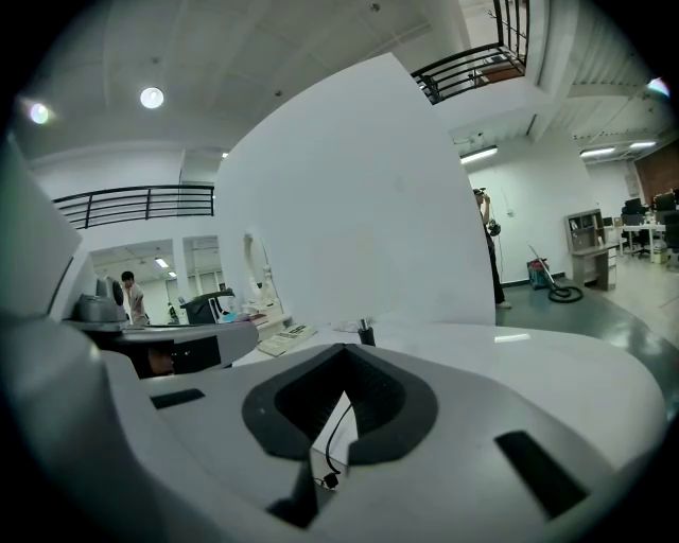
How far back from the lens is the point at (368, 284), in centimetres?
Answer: Approximately 26.7 centimetres.
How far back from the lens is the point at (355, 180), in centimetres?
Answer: It's roughly 66.9 centimetres from the lens.
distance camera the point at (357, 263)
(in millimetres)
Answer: About 275 millimetres.
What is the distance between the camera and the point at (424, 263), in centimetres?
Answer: Depth: 55.0 centimetres.
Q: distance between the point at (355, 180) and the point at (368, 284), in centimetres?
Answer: About 58.2 centimetres.
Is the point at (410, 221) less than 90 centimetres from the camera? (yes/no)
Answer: yes
